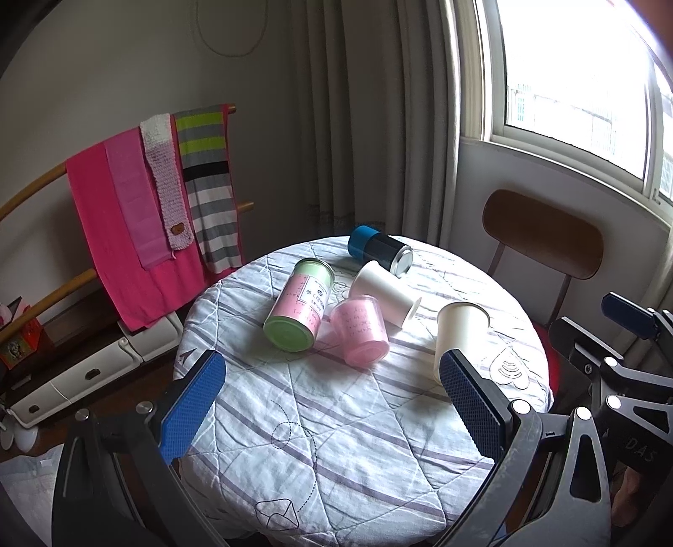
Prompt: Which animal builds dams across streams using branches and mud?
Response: The beaver builds dams from branches and mud.

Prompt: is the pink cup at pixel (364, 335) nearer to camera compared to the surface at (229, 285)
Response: yes

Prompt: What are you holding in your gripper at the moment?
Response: Nothing

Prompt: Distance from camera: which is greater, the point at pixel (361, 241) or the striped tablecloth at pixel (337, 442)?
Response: the point at pixel (361, 241)

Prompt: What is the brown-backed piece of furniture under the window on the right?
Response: A chair

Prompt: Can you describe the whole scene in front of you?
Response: A round table with a pale quilted cloth stands in the corner of a room, with several cups and cans on it. A wooden rack with pink and striped textiles is on the left, and a chair sits beneath a bright window on the right. Grey curtains hang behind the table, and robot grippers are visible in the foreground.

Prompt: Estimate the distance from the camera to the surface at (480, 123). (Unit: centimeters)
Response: 69.4 cm

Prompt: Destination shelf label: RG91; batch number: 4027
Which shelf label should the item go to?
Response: The item should go to the shelf labelled RG91.

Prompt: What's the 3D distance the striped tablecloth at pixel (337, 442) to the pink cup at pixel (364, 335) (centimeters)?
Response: 12.3 cm

